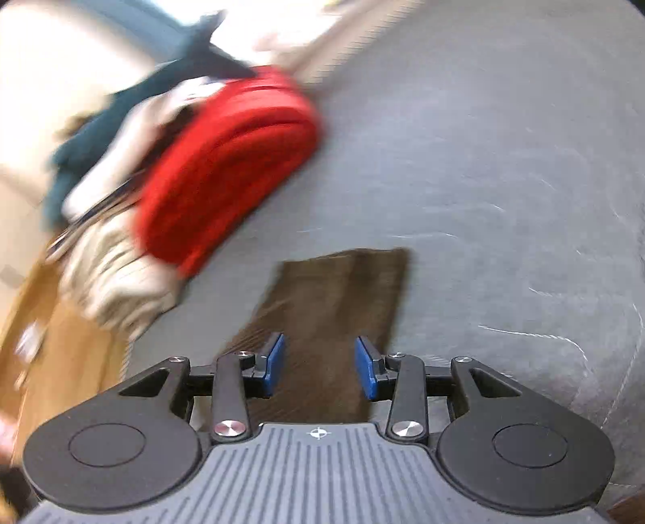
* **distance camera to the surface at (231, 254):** 72.4 centimeters
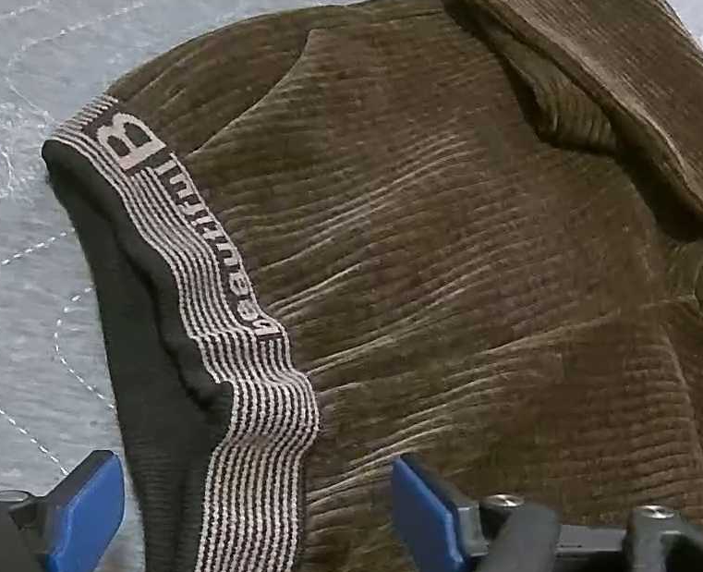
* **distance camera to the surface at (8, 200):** 31.4 centimeters
